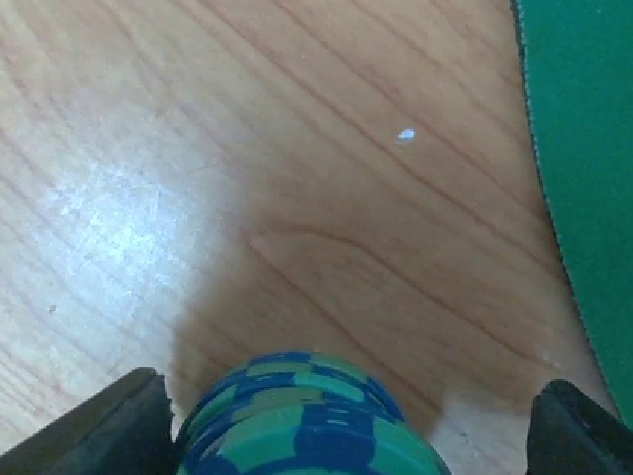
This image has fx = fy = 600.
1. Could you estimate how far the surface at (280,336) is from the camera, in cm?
10.2 cm.
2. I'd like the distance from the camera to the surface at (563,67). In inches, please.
3.3 in.
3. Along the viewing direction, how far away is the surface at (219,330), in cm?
10.3 cm.
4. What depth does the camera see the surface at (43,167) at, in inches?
3.9 in.
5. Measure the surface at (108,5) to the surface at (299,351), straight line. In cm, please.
6.3 cm.
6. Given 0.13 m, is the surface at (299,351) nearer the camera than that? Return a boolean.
True
